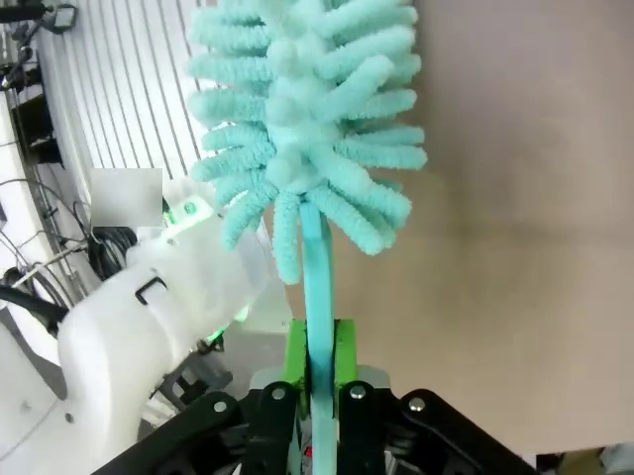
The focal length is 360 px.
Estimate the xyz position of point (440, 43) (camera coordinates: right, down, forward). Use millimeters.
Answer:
(68, -110, 167)

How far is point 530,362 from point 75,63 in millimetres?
711

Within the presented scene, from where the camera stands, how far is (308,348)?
123mm

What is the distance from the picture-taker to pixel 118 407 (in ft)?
0.799

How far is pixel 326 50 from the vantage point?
91 millimetres

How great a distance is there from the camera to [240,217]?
0.114 metres

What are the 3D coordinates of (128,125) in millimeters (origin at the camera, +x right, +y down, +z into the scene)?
(-272, -171, 450)

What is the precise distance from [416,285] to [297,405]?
0.160 m

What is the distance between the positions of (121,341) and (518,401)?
340 millimetres

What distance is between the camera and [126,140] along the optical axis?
18.24 inches

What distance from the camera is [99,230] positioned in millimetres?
544

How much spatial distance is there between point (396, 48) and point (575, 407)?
12.28 inches

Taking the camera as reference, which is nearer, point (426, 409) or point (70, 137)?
point (426, 409)

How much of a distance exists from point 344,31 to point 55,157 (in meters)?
0.691

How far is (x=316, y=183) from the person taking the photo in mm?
99

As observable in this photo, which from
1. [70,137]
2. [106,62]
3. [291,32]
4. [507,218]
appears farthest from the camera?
[70,137]

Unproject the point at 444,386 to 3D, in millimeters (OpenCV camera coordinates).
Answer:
(105, 118, 267)

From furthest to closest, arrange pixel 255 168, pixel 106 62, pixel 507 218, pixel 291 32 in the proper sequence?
1. pixel 106 62
2. pixel 507 218
3. pixel 255 168
4. pixel 291 32

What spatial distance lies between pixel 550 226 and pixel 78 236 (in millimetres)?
713

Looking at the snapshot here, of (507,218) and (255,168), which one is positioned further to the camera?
(507,218)

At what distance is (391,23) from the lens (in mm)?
89

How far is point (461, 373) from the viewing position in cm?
25.5

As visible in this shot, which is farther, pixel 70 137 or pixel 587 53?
pixel 70 137
